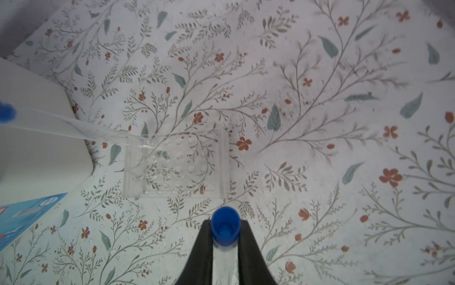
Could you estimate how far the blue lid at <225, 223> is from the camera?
83 mm, roughly.

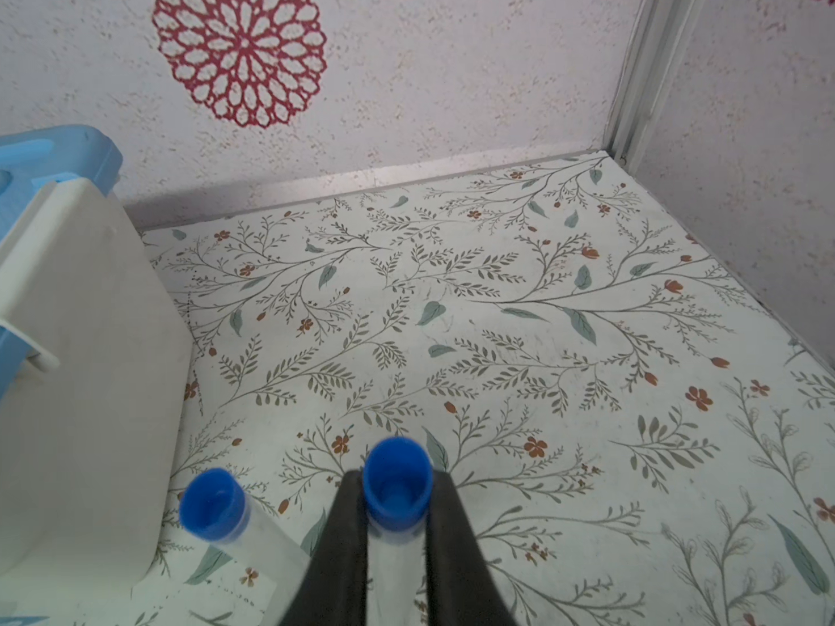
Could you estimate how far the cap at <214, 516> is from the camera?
114 mm, roughly.

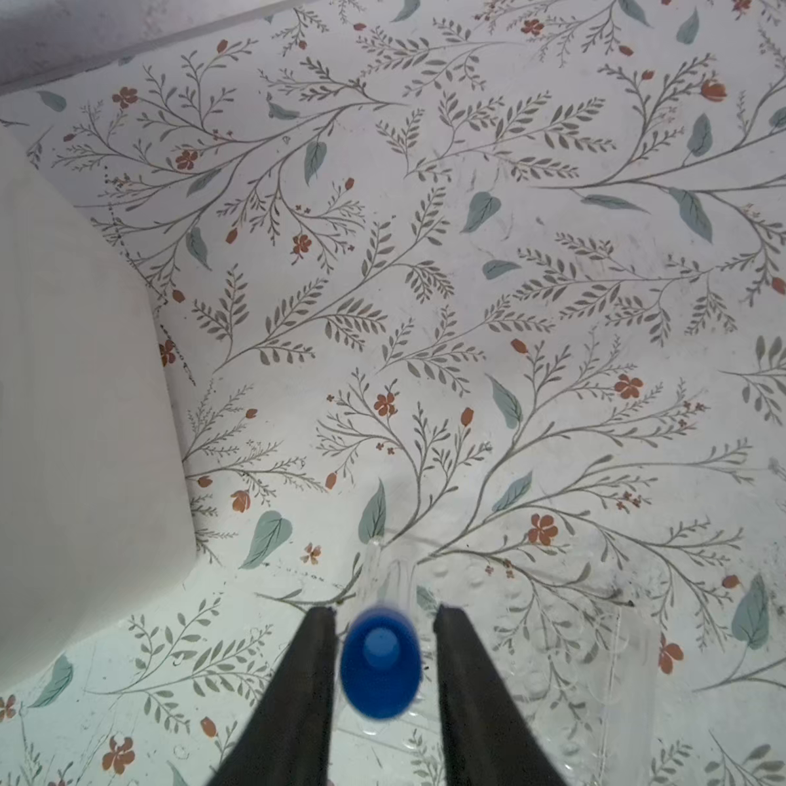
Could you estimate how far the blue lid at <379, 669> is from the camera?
78 mm, roughly.

